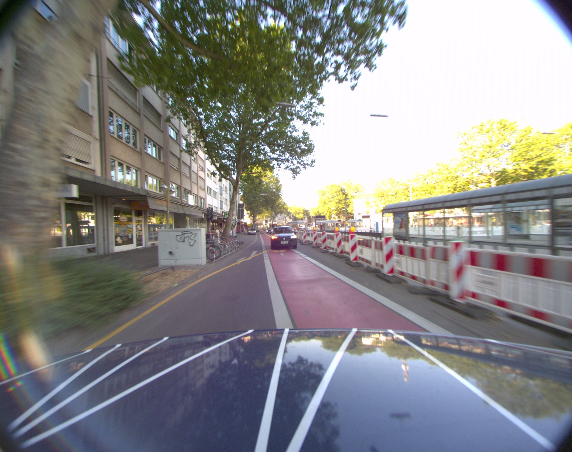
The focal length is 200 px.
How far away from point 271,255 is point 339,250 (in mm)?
4023

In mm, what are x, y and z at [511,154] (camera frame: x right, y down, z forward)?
(31575, -10310, 28292)

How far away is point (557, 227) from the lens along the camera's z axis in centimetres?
692

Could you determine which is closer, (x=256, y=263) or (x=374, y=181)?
(x=256, y=263)

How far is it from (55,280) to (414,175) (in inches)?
2721

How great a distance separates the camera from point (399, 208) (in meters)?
14.2

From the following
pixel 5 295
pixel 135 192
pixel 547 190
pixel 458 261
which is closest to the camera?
pixel 5 295

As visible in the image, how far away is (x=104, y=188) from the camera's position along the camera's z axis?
833 centimetres

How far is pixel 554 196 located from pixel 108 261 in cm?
1809

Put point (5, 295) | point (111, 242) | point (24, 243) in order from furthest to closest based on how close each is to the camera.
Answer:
point (111, 242) > point (24, 243) > point (5, 295)

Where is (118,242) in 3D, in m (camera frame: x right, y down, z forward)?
(-10.11, 0.87, 12.05)

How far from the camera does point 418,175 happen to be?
53.7m

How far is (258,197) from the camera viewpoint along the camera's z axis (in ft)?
160

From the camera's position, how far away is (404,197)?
179 ft

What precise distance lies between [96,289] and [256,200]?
1870 inches

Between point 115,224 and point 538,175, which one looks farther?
point 538,175

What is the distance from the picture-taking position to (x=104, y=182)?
822 cm

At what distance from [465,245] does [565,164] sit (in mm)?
34531

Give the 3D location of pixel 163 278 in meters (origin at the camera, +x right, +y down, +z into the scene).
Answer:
(-3.94, 1.59, 6.40)

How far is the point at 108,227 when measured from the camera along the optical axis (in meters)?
11.3

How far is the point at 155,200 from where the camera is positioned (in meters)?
12.0

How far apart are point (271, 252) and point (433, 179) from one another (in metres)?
54.7

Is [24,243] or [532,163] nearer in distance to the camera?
[24,243]
